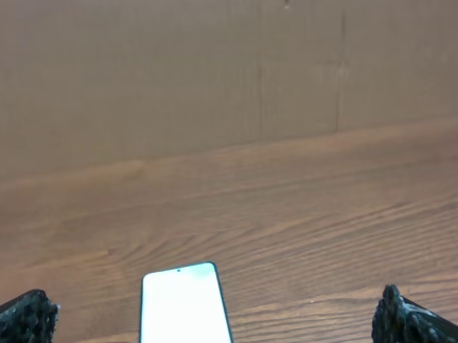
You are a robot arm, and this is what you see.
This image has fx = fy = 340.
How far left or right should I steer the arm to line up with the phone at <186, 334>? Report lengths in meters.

left: 0.026 metres

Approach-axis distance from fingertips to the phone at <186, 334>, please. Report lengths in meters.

about 0.126 metres

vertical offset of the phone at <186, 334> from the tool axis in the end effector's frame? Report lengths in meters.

down: 0.156 metres

